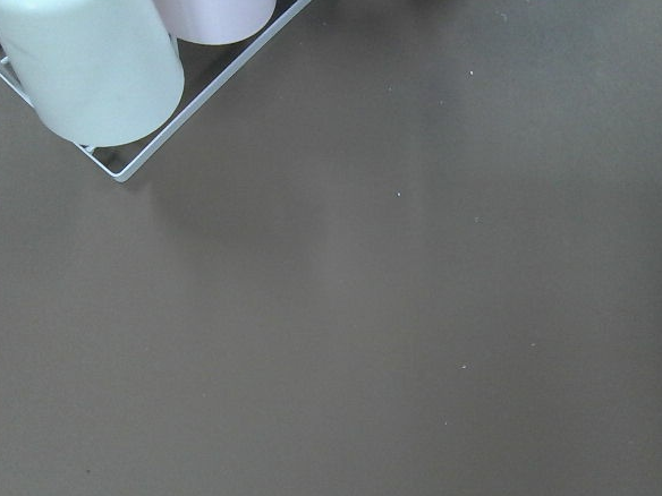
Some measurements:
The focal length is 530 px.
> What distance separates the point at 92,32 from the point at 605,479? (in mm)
~417 mm
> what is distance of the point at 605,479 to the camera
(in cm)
Looks like 37.2 cm.
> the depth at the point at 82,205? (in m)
Estimated at 0.341 m.
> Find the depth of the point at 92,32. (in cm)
Its depth is about 21.6 cm.
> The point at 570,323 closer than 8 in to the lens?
no
